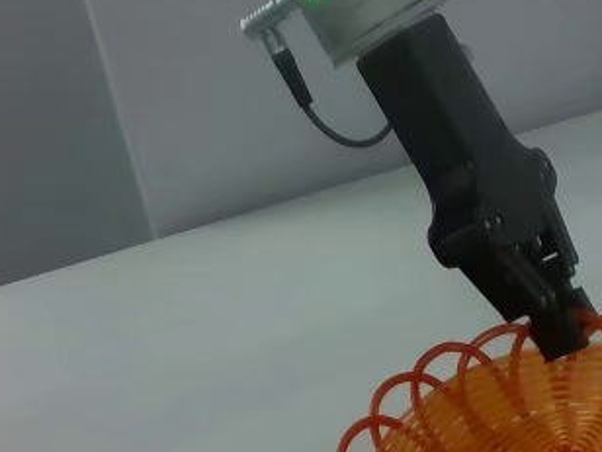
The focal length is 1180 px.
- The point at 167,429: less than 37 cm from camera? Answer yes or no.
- No
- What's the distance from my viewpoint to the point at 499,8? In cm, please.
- Depth: 94.2 cm.
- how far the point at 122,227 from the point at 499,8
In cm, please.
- Somewhere around 51.8 cm.
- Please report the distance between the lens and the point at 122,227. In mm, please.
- Maybe 1282 mm.
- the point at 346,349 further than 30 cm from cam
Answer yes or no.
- Yes
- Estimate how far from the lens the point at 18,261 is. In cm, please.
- Roughly 126.1 cm.
